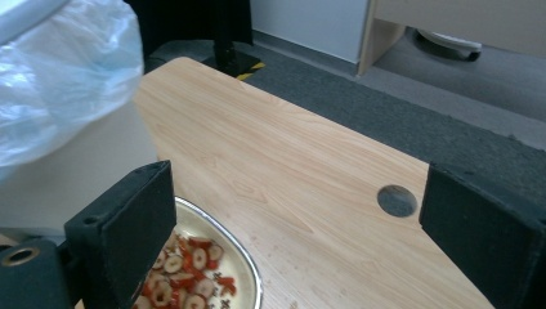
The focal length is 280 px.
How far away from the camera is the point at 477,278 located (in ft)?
0.235

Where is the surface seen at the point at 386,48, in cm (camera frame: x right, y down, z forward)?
(70.3, -65.1, 170.8)

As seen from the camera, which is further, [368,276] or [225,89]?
[225,89]

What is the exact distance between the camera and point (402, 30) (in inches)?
69.86

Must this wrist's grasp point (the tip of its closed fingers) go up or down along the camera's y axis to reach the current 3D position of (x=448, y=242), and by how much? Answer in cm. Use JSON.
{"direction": "down", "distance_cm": 1.9}

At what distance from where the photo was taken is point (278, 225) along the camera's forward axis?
34.9 cm

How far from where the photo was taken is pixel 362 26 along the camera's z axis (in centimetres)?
139.2

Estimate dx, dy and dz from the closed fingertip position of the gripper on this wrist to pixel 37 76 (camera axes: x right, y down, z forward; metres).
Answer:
(-0.168, -0.059, 0.076)

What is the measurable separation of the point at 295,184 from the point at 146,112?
0.317 meters

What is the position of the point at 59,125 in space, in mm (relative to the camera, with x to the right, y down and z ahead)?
(-152, -21, 199)

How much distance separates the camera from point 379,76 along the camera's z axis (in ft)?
5.129

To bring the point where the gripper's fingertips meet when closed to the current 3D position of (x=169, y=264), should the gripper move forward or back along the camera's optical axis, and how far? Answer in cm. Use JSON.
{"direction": "forward", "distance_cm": 9.5}

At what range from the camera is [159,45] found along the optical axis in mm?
1693

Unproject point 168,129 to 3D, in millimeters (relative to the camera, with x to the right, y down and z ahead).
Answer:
(-179, -43, 481)

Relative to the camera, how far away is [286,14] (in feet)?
5.344

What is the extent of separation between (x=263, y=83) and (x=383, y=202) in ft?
4.376

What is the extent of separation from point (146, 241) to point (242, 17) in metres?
1.671

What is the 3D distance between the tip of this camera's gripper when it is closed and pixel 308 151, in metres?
0.322

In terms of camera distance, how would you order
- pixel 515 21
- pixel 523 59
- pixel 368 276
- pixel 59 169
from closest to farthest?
pixel 59 169 < pixel 368 276 < pixel 515 21 < pixel 523 59

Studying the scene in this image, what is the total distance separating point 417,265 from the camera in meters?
0.308

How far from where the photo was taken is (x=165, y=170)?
0.285 ft

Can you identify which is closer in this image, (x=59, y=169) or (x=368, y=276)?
(x=59, y=169)

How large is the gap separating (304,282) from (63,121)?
0.878 ft

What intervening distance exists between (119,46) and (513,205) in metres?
0.295

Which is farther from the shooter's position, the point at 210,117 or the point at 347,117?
the point at 347,117

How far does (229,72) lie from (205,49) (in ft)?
0.975

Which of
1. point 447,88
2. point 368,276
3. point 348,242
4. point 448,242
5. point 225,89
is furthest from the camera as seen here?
point 447,88
